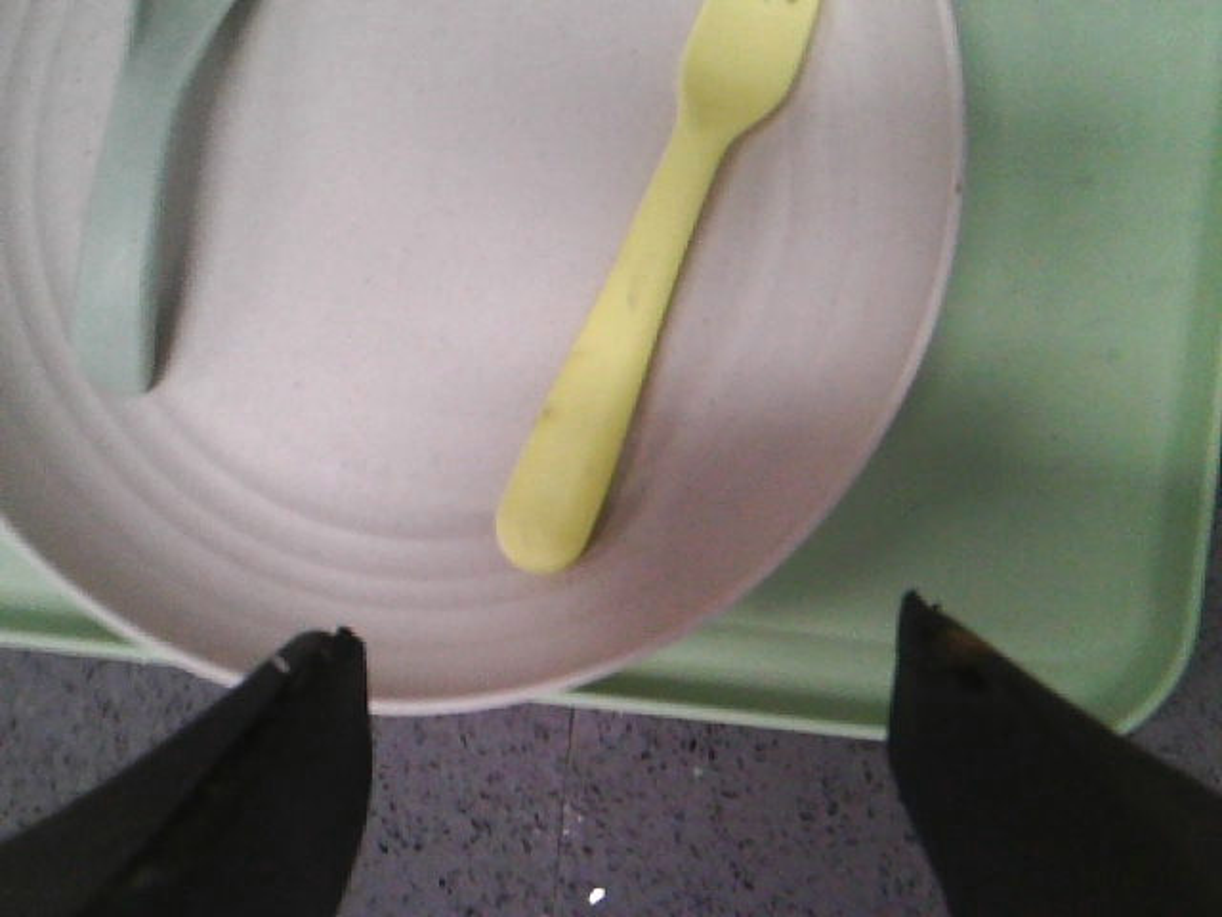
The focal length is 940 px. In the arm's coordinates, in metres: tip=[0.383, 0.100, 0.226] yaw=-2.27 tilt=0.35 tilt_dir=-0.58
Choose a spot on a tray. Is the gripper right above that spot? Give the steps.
Tray: at (1037, 486)
Spot straight below the gripper: (643, 578)
Gap right in the image ≈ 0.093 m
Gap up in the image ≈ 0.017 m
Image right, in the arm's axes = (cos(yaw), sin(yaw)) = (cos(-2.27), sin(-2.27)) = (-0.644, -0.765)
Image up, in the arm's axes = (-sin(yaw), cos(yaw)) = (0.765, -0.644)
Move = gap right · image right + gap up · image up = 0.093 · (-0.644, -0.765) + 0.017 · (0.765, -0.644) = (-0.047, -0.082) m
Target = tip + move = (0.383, 0.100) + (-0.047, -0.082) = (0.336, 0.018) m
Distance to move = √((-0.047)² + (-0.082)²) = 0.095 m
Lined up (within 0.02 m)? 0.095 ≥ 0.02, so no
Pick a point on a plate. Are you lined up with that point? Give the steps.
Plate: at (405, 190)
Spot straight below the gripper: (643, 578)
Gap right in the image ≈ -0.054 m
Gap up in the image ≈ 0.091 m
Image right, in the arm's axes = (cos(yaw), sin(yaw)) = (cos(-2.27), sin(-2.27)) = (-0.644, -0.765)
Image up, in the arm's axes = (-sin(yaw), cos(yaw)) = (0.765, -0.644)
Move = gap right · image right + gap up · image up = -0.054 · (-0.644, -0.765) + 0.091 · (0.765, -0.644) = (0.104, -0.017) m
Target = tip + move = (0.383, 0.100) + (0.104, -0.017) = (0.487, 0.083) m
Distance to move = √(0.104² + (-0.017)²) = 0.105 m
Lined up (within 0.02 m)? 0.105 ≥ 0.02, so no
